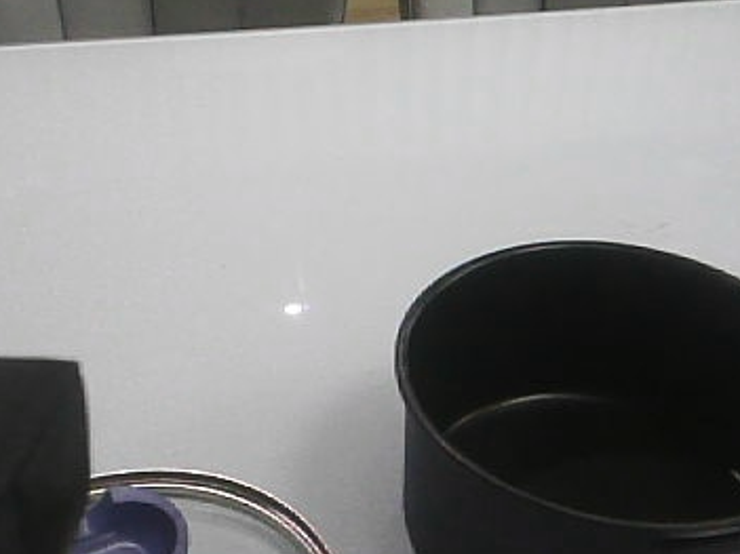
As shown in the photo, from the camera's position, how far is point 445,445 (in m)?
0.356

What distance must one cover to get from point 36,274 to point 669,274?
13.71 inches

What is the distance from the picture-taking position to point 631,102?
786 mm

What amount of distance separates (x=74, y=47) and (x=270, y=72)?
6.66 inches

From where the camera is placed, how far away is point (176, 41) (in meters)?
0.879

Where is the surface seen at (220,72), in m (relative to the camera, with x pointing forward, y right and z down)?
(0.826, -0.120, -0.164)

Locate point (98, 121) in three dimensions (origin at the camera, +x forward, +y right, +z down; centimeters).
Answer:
(74.8, -19.4, -11.2)

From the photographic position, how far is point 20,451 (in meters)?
0.091

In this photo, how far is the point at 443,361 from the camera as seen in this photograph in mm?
447

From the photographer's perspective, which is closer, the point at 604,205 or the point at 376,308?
the point at 376,308

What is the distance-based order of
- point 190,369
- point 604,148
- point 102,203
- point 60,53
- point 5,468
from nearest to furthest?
point 5,468 < point 190,369 < point 102,203 < point 604,148 < point 60,53

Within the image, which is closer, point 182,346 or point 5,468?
point 5,468

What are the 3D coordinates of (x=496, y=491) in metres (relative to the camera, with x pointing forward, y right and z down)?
(0.341, 0.041, 0.070)

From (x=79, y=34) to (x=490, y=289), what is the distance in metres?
0.952

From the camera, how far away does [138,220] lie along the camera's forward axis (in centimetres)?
63.9

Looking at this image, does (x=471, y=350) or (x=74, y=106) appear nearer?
(x=471, y=350)

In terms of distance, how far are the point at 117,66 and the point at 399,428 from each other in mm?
471

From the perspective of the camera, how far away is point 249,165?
69.9 centimetres

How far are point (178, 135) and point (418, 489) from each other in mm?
411

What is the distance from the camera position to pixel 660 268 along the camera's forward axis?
43.6 cm

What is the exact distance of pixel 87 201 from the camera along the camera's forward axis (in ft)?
2.157

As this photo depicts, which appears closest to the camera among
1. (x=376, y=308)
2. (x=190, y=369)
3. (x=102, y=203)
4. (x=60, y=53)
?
(x=190, y=369)

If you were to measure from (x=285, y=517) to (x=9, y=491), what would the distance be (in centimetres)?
35.7
